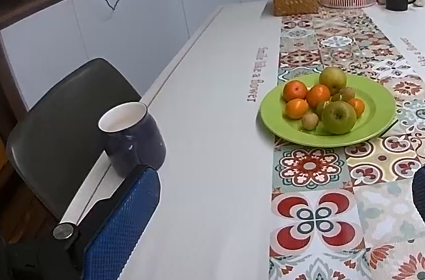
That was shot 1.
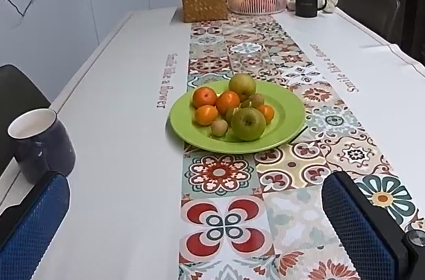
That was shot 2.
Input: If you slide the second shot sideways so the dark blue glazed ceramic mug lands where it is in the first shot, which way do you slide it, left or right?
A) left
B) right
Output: B) right
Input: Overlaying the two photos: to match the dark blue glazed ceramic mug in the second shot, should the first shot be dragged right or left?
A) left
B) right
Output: A) left
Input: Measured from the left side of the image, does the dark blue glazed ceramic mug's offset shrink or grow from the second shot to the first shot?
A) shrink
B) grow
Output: B) grow
